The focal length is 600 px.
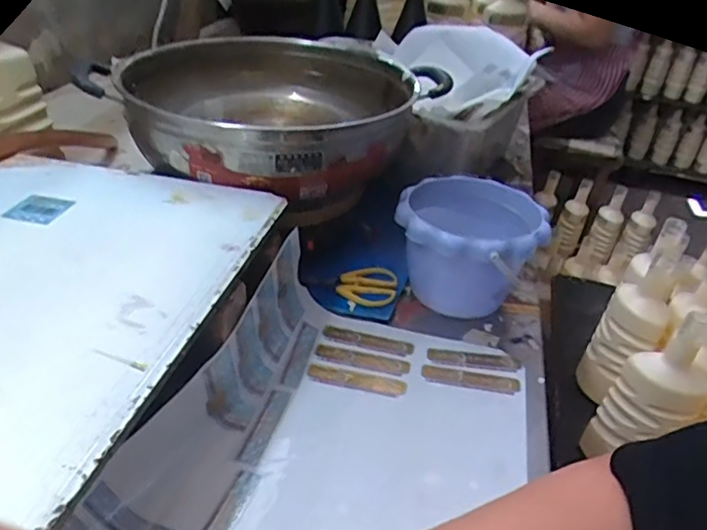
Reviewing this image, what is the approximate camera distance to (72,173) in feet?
1.910

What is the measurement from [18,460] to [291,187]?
0.341 metres

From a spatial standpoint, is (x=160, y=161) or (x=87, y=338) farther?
(x=160, y=161)

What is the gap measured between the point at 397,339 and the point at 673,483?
1.124 ft

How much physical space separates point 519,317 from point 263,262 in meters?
0.311

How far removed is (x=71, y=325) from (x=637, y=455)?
1.172 feet

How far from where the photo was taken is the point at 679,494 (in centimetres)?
29.4

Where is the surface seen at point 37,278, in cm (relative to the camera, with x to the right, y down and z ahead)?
(-23.6, 1.0, 44.8)

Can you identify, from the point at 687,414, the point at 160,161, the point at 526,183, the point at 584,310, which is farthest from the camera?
the point at 584,310

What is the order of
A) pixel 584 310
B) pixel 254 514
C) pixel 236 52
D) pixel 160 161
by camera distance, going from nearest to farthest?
1. pixel 254 514
2. pixel 160 161
3. pixel 236 52
4. pixel 584 310

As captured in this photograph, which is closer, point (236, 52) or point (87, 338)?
point (87, 338)

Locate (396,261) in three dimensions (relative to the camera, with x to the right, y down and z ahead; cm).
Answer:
(5.3, -0.4, 73.6)

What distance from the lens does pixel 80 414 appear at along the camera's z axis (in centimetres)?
34.5

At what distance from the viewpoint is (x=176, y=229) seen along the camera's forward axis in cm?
51.0

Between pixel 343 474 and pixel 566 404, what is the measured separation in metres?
0.570

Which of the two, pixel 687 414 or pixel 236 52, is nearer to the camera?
pixel 687 414

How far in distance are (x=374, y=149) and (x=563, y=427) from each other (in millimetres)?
556

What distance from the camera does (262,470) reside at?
47.2cm

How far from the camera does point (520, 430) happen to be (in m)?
0.532

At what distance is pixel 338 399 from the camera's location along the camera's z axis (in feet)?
1.793

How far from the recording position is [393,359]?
59.3 centimetres

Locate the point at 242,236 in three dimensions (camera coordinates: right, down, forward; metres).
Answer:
(-0.093, -0.024, 0.506)

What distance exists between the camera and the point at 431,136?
798 millimetres
